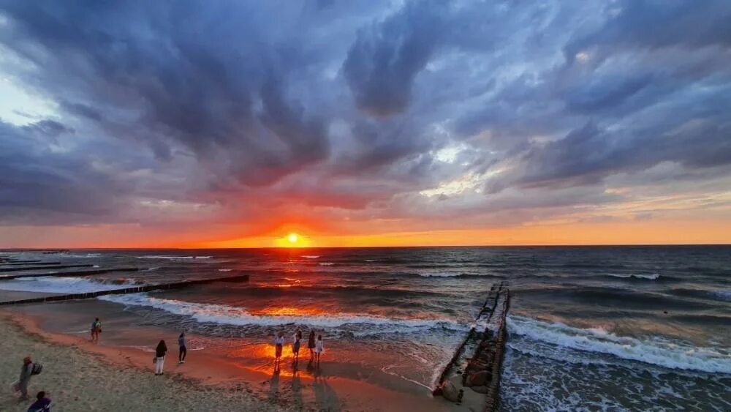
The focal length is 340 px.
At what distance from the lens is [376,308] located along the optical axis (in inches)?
1276

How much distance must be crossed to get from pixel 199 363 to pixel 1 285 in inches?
2164

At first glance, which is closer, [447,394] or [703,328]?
[447,394]

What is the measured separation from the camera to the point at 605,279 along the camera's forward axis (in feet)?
177

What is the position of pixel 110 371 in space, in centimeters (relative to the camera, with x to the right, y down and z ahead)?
(-1101, 712, 1459)

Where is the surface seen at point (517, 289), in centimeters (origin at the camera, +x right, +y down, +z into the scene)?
(1970, 1083, 4400)

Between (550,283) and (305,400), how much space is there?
46919 millimetres

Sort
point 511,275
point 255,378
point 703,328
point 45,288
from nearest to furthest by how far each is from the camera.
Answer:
point 255,378 < point 703,328 < point 45,288 < point 511,275

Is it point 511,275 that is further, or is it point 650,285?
point 511,275

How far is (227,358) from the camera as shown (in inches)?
698

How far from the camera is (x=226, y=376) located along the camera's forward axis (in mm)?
14930

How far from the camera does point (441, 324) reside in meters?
25.2

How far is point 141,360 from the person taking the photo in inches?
655

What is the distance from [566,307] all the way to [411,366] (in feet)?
76.3

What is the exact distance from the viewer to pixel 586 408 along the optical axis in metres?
13.3

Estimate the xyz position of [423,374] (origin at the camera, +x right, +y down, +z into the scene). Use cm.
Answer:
(272, 787, 1586)

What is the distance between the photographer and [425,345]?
20328mm

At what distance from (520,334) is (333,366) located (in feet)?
45.1

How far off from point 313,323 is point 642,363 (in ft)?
66.7

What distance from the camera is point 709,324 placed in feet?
86.3

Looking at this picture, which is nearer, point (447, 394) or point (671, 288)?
point (447, 394)

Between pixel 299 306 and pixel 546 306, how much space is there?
24.3 metres

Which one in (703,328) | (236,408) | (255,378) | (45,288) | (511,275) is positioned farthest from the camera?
(511,275)
